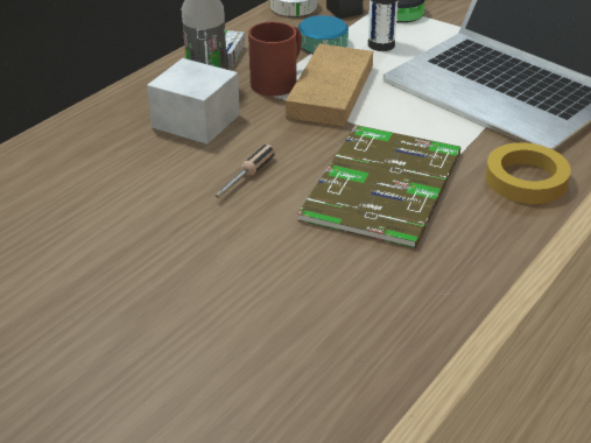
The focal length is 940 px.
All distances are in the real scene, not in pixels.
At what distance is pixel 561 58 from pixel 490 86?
0.462ft

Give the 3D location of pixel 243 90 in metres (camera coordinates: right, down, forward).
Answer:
(-0.082, -0.205, 1.477)

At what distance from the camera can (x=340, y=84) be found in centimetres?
142.7

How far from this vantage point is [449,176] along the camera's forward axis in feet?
4.213

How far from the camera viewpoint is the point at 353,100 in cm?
142.3

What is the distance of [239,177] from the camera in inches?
49.83

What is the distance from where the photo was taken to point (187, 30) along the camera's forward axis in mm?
1408

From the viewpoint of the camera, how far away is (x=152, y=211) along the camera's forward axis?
1.229 metres

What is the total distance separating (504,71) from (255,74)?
1.309ft

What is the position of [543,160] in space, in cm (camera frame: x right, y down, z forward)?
(34.6, -8.5, 129.2)

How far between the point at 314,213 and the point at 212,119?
9.58 inches

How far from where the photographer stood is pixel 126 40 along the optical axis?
1.816 metres

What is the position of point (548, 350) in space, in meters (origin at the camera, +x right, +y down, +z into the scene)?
(0.188, 0.096, 0.689)

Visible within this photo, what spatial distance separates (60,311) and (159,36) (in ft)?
3.056

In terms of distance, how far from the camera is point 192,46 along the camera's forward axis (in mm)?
1417

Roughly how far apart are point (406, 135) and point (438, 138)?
5.2 centimetres

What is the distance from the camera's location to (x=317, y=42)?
155.0 centimetres
